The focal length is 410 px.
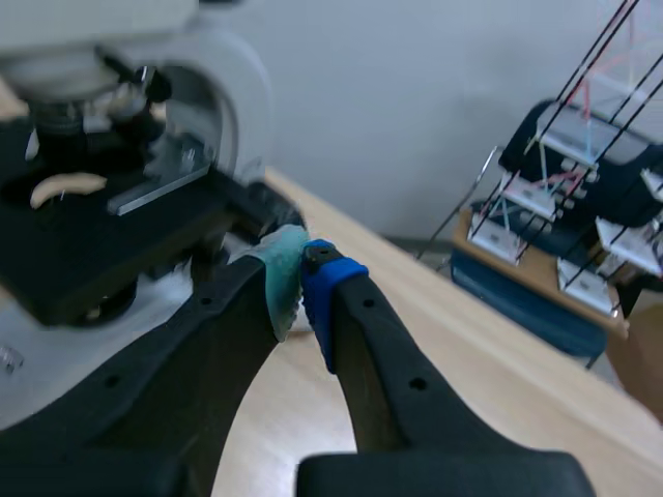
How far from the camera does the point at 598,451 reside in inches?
16.96

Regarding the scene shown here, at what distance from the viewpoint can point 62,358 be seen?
275mm

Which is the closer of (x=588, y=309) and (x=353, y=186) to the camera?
(x=588, y=309)

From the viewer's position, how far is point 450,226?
1478 millimetres

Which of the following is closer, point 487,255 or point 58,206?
point 58,206

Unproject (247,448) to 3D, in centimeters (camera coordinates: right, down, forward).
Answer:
(-7.5, 16.6, 32.9)

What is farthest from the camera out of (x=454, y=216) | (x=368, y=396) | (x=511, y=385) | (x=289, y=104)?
(x=454, y=216)

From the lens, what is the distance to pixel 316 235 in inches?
21.12

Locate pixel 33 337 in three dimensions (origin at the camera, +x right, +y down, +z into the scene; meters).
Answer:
(-0.211, 0.063, 0.277)

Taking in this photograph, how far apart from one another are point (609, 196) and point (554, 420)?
90.5 cm

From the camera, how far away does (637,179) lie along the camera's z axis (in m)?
1.030

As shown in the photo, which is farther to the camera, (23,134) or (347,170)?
(347,170)

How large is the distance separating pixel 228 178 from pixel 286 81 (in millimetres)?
984

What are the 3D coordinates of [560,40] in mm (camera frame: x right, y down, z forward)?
(626, -578, 1124)

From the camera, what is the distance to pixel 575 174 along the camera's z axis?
3.365ft

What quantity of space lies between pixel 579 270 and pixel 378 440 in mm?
1220

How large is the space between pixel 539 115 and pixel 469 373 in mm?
851

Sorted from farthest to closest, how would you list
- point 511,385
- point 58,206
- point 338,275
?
1. point 511,385
2. point 58,206
3. point 338,275

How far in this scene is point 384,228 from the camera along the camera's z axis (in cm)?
162.4

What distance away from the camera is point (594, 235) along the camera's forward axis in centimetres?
115.1

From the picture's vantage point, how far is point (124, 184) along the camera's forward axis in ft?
0.773

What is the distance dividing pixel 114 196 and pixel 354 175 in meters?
1.236

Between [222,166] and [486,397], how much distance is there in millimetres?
363
